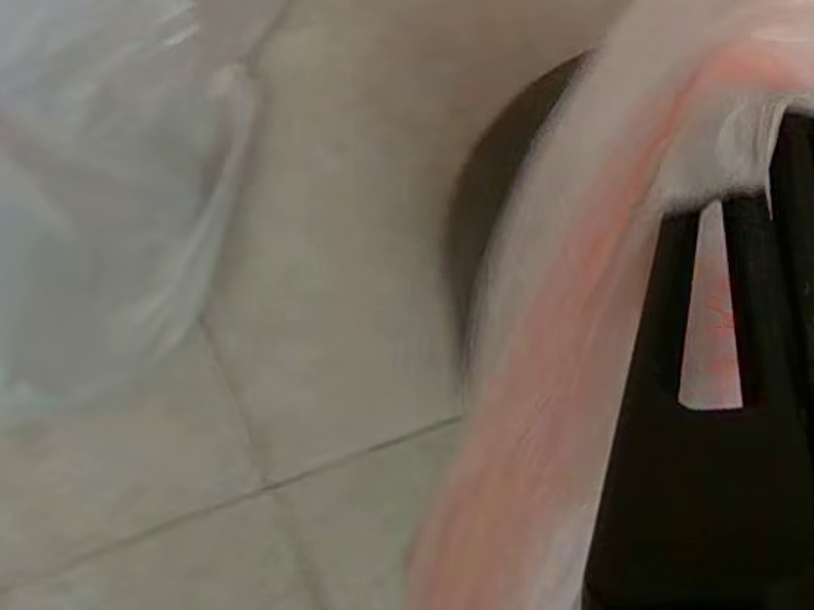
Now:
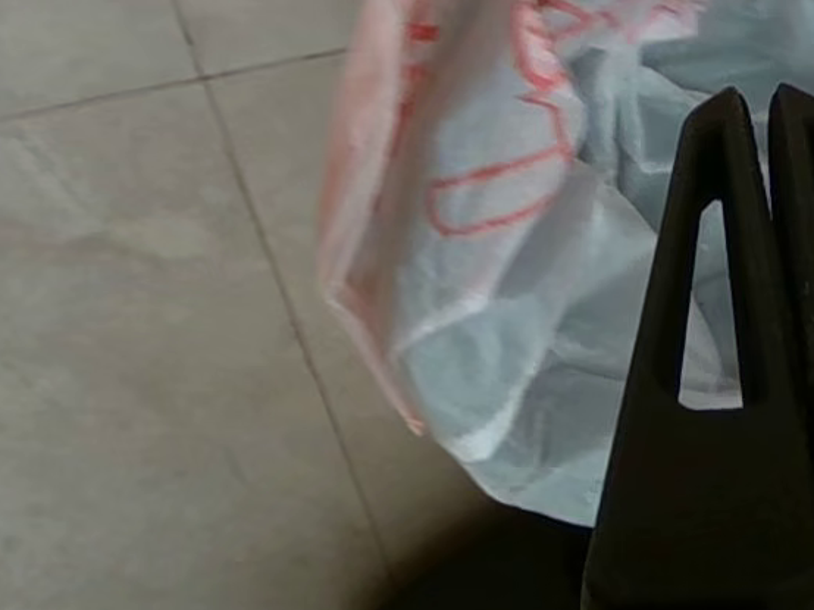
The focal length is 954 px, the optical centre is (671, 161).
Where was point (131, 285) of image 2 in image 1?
out of view
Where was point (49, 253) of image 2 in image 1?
out of view
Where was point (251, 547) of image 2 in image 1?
out of view
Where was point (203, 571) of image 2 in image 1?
out of view
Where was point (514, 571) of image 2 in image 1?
out of view
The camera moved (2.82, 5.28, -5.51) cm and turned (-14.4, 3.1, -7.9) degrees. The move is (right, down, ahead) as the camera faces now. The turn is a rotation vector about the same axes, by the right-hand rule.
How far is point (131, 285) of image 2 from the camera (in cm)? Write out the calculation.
In image 1: out of view, so can't triangulate
Estimated depth ~ 53.4 cm
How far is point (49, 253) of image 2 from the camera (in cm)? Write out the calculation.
In image 1: out of view, so can't triangulate
Estimated depth ~ 50.8 cm
